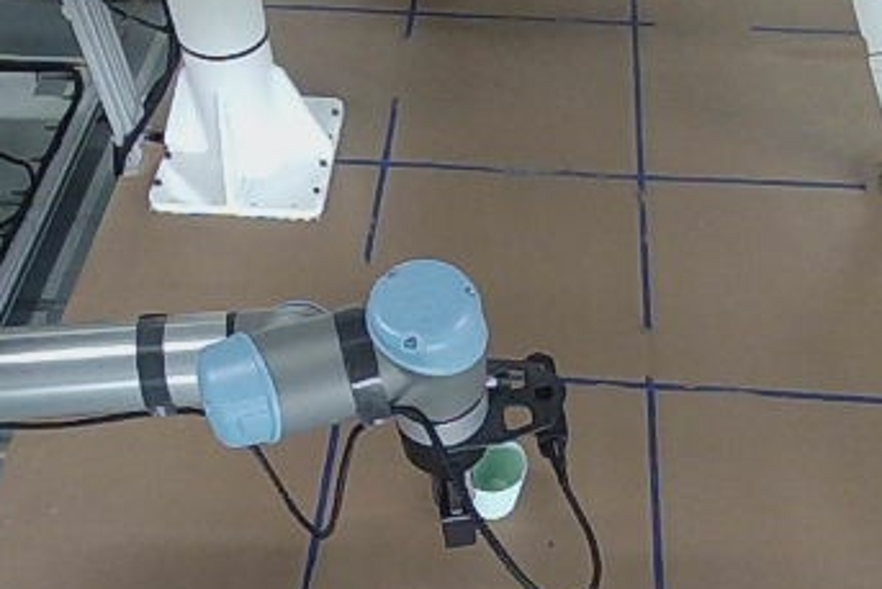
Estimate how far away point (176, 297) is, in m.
1.326
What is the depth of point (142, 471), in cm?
116.1
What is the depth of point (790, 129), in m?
1.529
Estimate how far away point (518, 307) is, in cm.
131.3
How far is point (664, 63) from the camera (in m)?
1.636
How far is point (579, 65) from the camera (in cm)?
163.1
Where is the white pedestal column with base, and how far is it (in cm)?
(245, 140), 138.3 cm
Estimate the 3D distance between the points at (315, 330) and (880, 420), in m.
0.855
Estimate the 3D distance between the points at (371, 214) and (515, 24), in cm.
54.0
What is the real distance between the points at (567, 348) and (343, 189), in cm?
44.8
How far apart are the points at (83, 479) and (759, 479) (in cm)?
82.3
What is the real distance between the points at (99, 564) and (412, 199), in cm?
69.4
